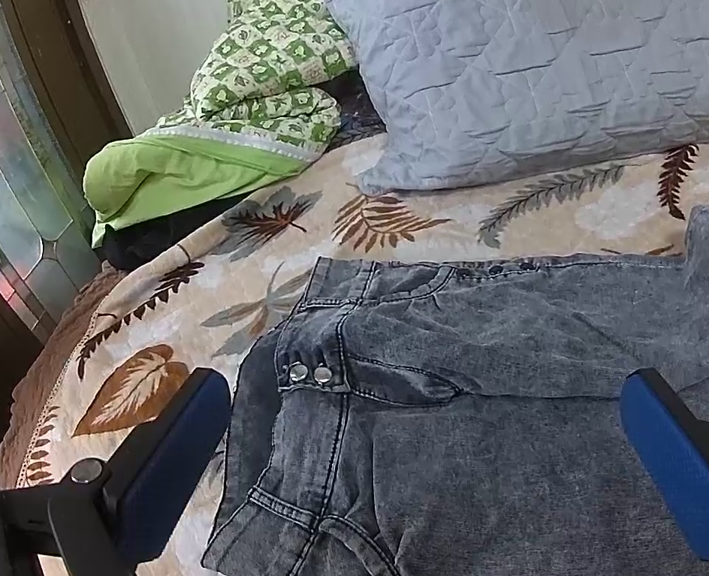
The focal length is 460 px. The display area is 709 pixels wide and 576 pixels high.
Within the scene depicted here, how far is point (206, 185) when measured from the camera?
0.651 m

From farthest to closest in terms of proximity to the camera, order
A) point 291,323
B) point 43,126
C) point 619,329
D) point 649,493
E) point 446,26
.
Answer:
1. point 43,126
2. point 446,26
3. point 291,323
4. point 619,329
5. point 649,493

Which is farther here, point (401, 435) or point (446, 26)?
point (446, 26)

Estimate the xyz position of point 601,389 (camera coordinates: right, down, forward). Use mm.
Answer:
(185, 82, 310)

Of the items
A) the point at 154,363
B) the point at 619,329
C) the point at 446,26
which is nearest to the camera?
the point at 619,329

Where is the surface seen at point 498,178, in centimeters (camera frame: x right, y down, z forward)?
(18.4, -14.0, 56.0)

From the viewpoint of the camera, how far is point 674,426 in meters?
0.077

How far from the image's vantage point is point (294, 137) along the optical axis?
2.193ft

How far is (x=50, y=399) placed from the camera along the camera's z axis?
0.493 meters

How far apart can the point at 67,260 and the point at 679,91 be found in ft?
4.121

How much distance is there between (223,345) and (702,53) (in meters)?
0.723

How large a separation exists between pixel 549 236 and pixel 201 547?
46.4 cm

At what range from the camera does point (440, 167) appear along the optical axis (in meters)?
0.564

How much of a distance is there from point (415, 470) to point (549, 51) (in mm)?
528

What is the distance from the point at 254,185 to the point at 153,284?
20.9cm

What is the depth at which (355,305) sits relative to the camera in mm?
431

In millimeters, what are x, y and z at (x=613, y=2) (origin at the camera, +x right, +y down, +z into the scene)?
(348, -391, 469)

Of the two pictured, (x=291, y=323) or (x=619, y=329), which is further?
(x=291, y=323)

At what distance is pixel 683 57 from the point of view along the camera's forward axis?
17.48 inches

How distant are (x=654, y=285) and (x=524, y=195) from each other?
0.700 ft

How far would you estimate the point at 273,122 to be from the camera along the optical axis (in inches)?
26.14

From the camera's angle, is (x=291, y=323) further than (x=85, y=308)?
No

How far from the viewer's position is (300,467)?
0.324 meters
